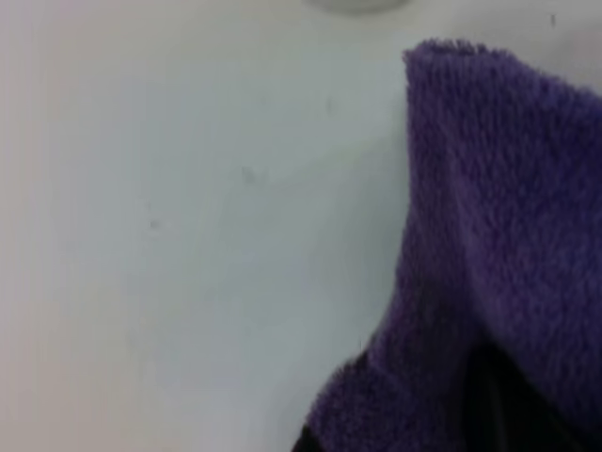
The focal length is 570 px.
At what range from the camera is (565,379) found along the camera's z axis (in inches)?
4.37

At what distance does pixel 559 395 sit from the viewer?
0.109m

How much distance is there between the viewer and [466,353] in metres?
0.124

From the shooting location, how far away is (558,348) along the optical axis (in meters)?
0.111

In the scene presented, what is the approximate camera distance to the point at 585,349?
0.107m

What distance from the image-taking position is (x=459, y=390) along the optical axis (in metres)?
0.122

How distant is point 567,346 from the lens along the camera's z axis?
110 millimetres
